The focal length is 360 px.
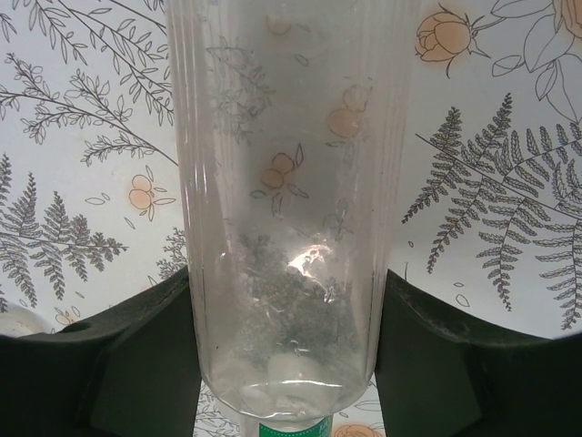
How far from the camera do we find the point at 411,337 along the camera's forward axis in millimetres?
87

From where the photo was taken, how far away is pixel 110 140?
0.496 feet

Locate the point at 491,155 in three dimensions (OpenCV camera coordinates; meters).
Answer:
(0.078, -0.024, 0.139)

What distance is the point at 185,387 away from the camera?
0.348ft

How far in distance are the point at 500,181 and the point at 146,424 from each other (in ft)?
0.480

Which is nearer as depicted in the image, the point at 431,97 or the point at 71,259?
the point at 431,97

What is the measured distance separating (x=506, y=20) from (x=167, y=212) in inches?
5.94

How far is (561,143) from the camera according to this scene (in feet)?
0.444

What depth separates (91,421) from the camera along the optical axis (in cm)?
6.2

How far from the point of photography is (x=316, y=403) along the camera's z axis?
0.366 feet

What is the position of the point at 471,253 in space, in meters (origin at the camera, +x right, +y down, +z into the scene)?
(0.078, 0.016, 0.156)

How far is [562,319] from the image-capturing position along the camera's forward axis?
16.5 cm

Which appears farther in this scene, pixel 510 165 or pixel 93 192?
pixel 93 192

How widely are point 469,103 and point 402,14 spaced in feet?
0.134

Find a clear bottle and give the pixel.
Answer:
(291, 164)

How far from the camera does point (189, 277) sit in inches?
4.54

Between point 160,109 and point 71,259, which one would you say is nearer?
point 160,109

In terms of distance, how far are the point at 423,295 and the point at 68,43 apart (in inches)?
6.17
